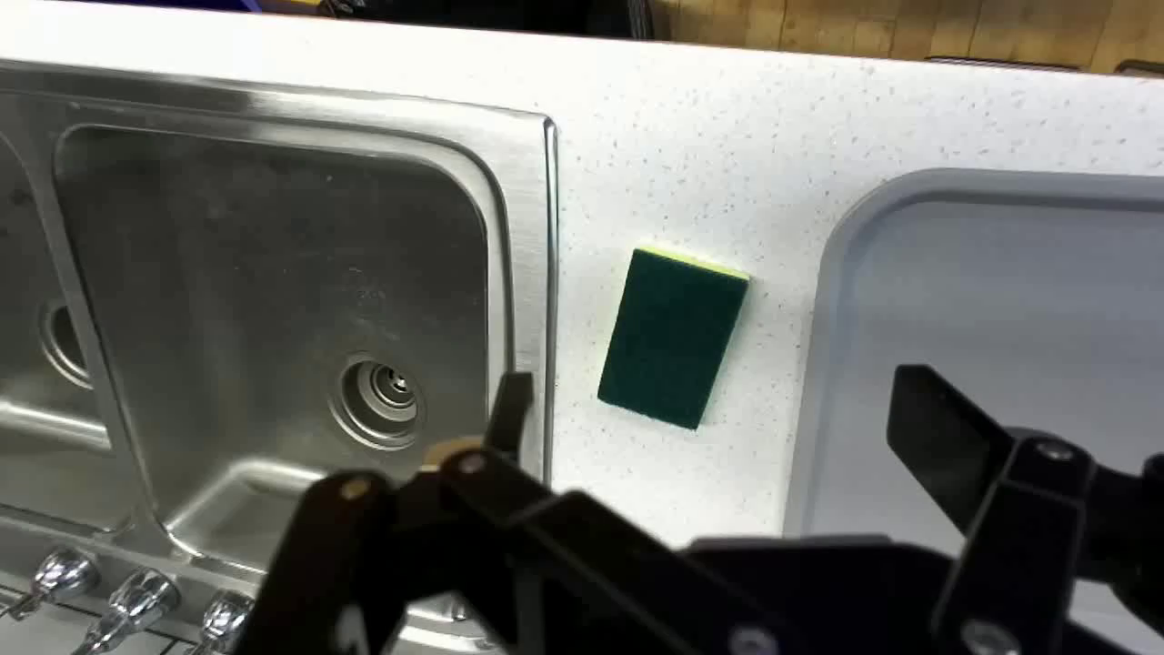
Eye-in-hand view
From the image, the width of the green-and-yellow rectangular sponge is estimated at 2.7 inches.
